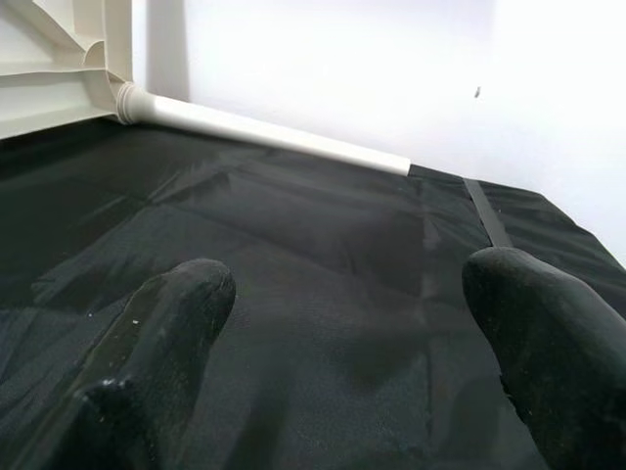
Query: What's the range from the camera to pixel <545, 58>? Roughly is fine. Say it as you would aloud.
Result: Forty-six centimetres.
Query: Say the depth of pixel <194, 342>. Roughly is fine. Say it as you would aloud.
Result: Eight centimetres.
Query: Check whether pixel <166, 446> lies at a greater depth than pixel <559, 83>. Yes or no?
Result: No.
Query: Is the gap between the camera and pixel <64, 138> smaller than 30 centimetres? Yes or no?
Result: No.
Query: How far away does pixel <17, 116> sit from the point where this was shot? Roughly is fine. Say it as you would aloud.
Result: Thirty-eight centimetres.
